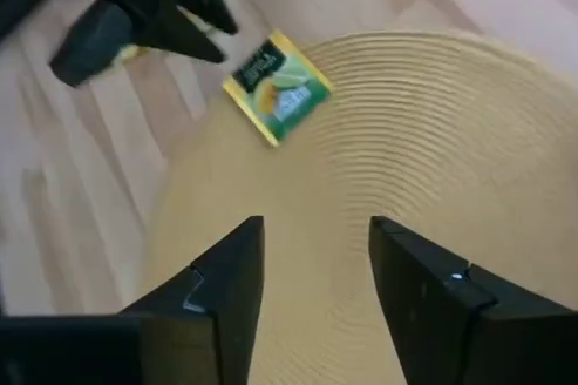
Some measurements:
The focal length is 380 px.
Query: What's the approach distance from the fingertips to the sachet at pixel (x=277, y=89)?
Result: approximately 214 millimeters
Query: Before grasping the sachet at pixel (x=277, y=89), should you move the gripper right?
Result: no
